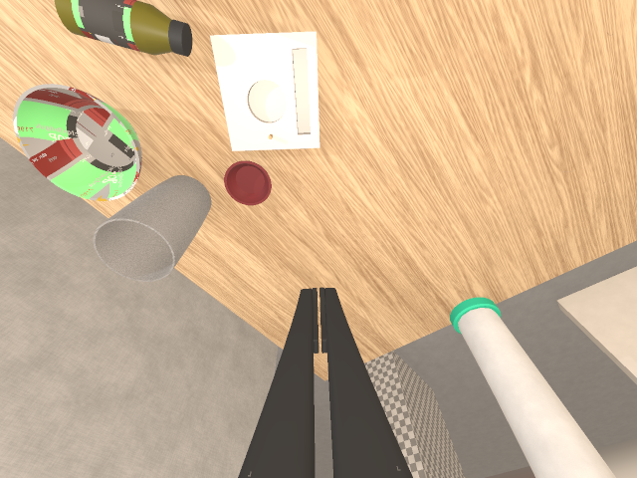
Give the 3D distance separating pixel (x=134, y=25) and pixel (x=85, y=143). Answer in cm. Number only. 18.3
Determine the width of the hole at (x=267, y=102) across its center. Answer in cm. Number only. 4.7
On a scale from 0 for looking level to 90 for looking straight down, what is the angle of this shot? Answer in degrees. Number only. 58
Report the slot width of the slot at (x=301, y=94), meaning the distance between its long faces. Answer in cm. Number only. 1.7
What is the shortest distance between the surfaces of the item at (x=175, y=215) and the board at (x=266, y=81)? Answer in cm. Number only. 7.3
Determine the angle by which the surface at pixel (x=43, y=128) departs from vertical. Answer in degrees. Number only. 26
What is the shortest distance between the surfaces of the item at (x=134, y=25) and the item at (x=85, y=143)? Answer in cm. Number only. 5.3
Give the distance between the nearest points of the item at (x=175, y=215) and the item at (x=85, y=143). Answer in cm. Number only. 1.3
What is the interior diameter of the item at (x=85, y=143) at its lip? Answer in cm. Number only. 12.6
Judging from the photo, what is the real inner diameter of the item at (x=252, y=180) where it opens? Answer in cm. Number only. 5.8
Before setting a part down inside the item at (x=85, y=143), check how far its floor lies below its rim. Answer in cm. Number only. 5.2
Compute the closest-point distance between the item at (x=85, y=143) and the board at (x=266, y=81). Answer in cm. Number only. 10.6
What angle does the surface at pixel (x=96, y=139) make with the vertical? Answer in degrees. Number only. 90
